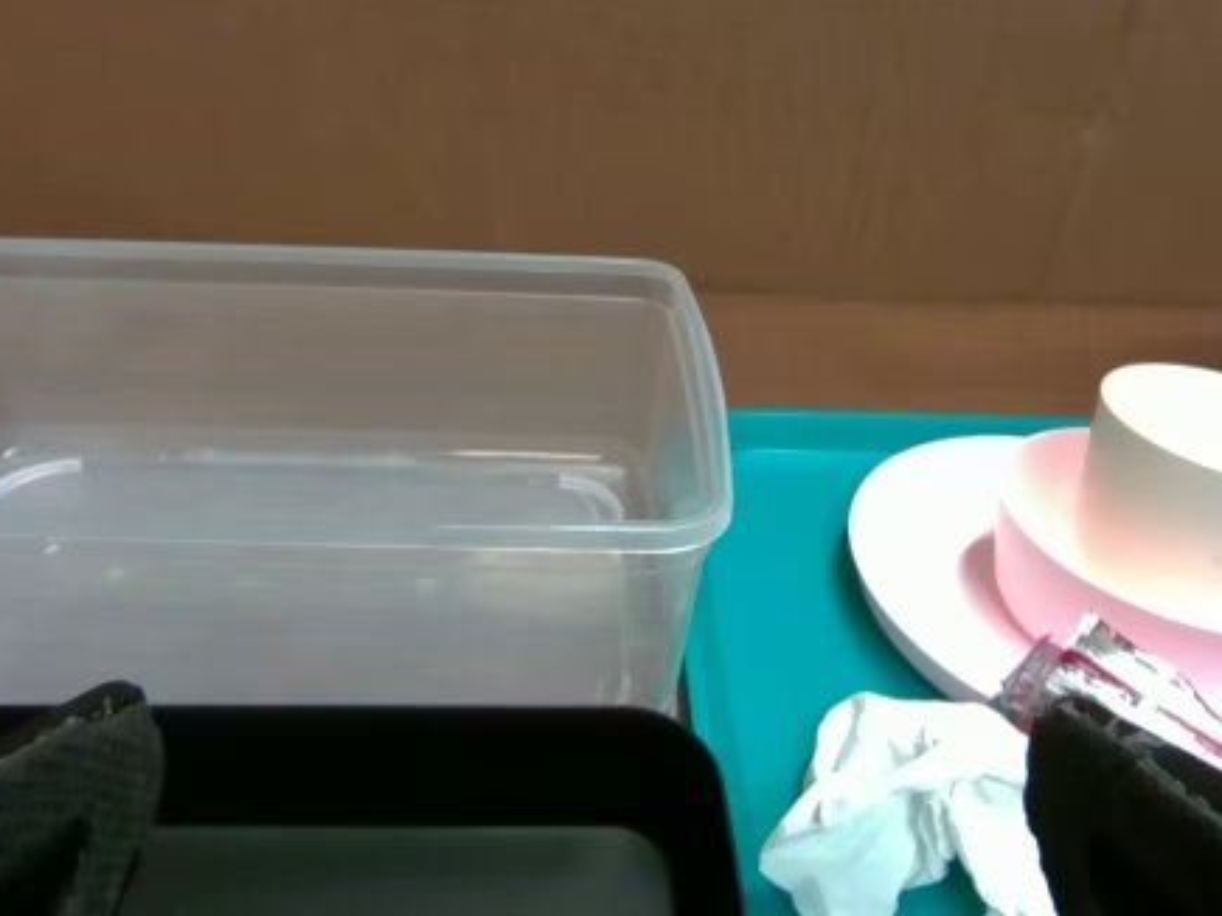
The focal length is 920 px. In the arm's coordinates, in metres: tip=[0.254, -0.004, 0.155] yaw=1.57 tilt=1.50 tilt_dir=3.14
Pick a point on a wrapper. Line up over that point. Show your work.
Wrapper: pixel (1130, 678)
Where the gripper would land: below the picture
Gap right in the picture ≈ 0.148 m
Gap up in the picture ≈ 0.109 m
Picture right, in the arm's axes = (cos(yaw), sin(yaw)) = (cos(1.57), sin(1.57)) = (0.001, 1.000)
Picture up, in the arm's axes = (-sin(yaw), cos(yaw)) = (-1.000, 0.001)
Move = gap right × picture right + gap up × picture up = 0.148 × (0.001, 1.000) + 0.109 × (-1.000, 0.001) = (-0.109, 0.148) m
New position = tip + move = (0.254, -0.004) + (-0.109, 0.148) = (0.145, 0.144) m
Length of the move = √((-0.109)² + 0.148²) = 0.184 m
Already lined up (within 0.02 m)? 0.184 ≥ 0.02, so no
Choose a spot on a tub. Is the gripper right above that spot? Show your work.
Tub: pixel (259, 467)
Where the gripper would land: below the picture
Gap right in the picture ≈ -0.145 m
Gap up in the picture ≈ 0.280 m
Picture right, in the arm's axes = (cos(yaw), sin(yaw)) = (cos(1.57), sin(1.57)) = (0.001, 1.000)
Picture up, in the arm's axes = (-sin(yaw), cos(yaw)) = (-1.000, 0.001)
Move = gap right × picture right + gap up × picture up = -0.145 × (0.001, 1.000) + 0.280 × (-1.000, 0.001) = (-0.280, -0.145) m
New position = tip + move = (0.254, -0.004) + (-0.280, -0.145) = (-0.026, -0.149) m
Length of the move = √((-0.280)² + (-0.145)²) = 0.315 m
Lined up (within 0.02 m)? 0.315 ≥ 0.02, so no
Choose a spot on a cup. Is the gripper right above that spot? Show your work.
Cup: pixel (1217, 479)
Where the gripper would land: below the picture
Gap right in the picture ≈ 0.193 m
Gap up in the picture ≈ 0.164 m
Picture right, in the arm's axes = (cos(yaw), sin(yaw)) = (cos(1.57), sin(1.57)) = (0.001, 1.000)
Picture up, in the arm's axes = (-sin(yaw), cos(yaw)) = (-1.000, 0.001)
Move = gap right × picture right + gap up × picture up = 0.193 × (0.001, 1.000) + 0.164 × (-1.000, 0.001) = (-0.164, 0.193) m
New position = tip + move = (0.254, -0.004) + (-0.164, 0.193) = (0.090, 0.189) m
Length of the move = √((-0.164)² + 0.193²) = 0.253 m
Lined up (within 0.02 m)? 0.253 ≥ 0.02, so no
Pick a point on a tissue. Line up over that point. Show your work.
Tissue: pixel (891, 790)
Where the gripper would land: below the picture
Gap right in the picture ≈ 0.079 m
Gap up in the picture ≈ 0.083 m
Picture right, in the arm's axes = (cos(yaw), sin(yaw)) = (cos(1.57), sin(1.57)) = (0.001, 1.000)
Picture up, in the arm's axes = (-sin(yaw), cos(yaw)) = (-1.000, 0.001)
Move = gap right × picture right + gap up × picture up = 0.079 × (0.001, 1.000) + 0.083 × (-1.000, 0.001) = (-0.083, 0.079) m
New position = tip + move = (0.254, -0.004) + (-0.083, 0.079) = (0.171, 0.075) m
Length of the move = √((-0.083)² + 0.079²) = 0.115 m
Already lined up (within 0.02 m)? 0.115 ≥ 0.02, so no
